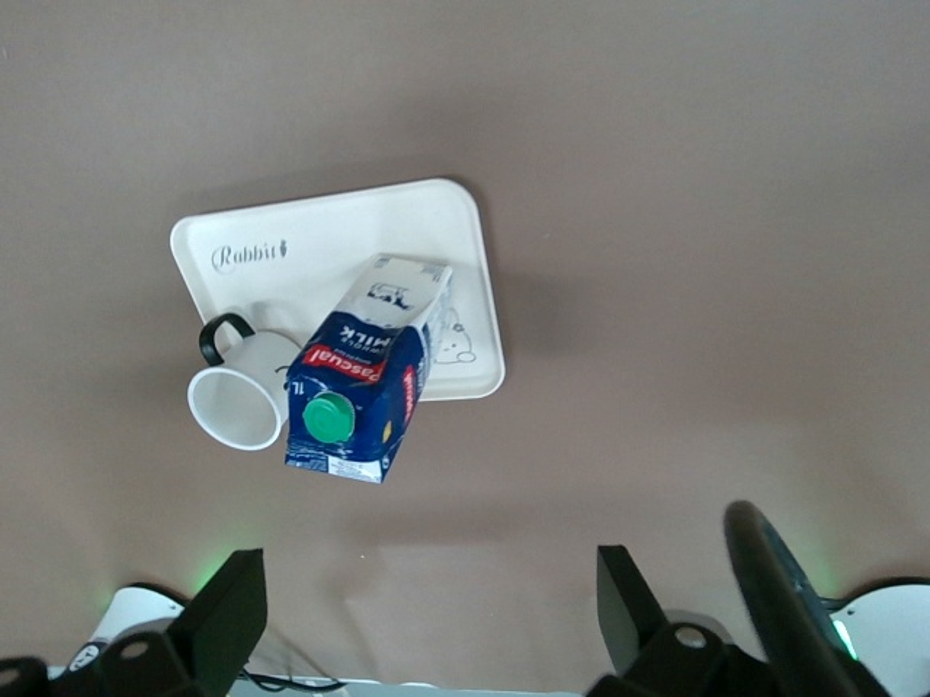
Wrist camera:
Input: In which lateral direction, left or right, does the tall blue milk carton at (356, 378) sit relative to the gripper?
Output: left
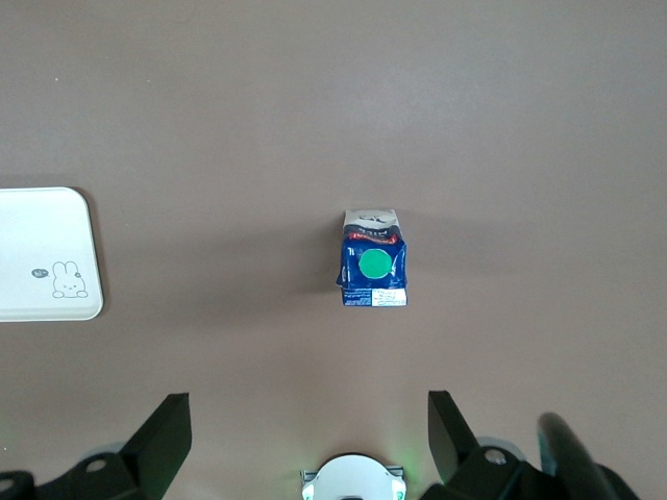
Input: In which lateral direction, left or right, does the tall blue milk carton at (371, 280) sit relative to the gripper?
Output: right
